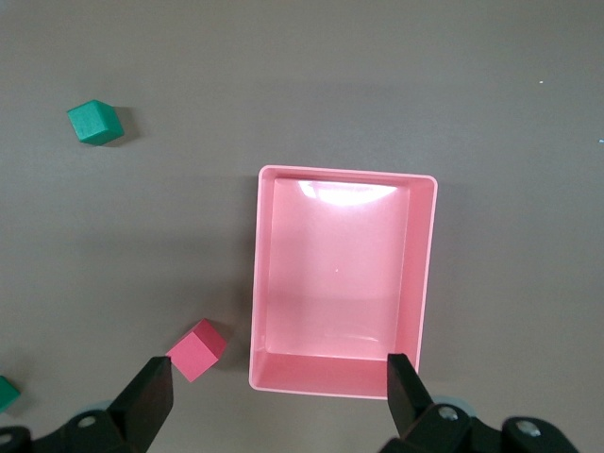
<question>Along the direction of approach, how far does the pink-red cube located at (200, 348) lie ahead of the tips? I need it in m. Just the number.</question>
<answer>0.382</answer>
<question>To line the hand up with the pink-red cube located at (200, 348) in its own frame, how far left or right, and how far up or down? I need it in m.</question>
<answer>left by 0.145; down by 0.172</answer>
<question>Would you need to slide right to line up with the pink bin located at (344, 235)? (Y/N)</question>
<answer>Y</answer>
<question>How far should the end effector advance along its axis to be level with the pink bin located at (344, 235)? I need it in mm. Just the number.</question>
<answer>434</answer>
